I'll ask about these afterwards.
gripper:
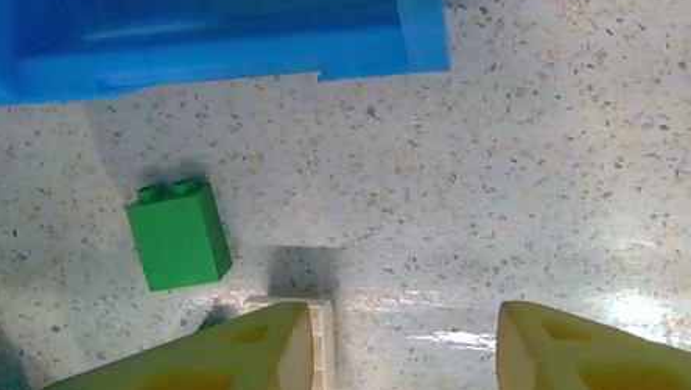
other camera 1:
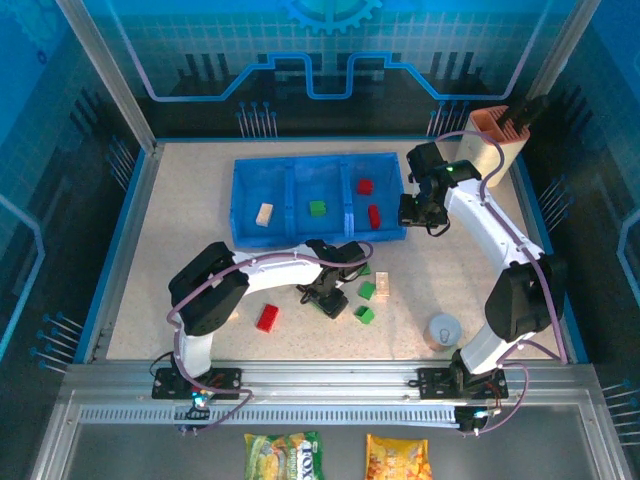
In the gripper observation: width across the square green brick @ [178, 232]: 1.4 inches
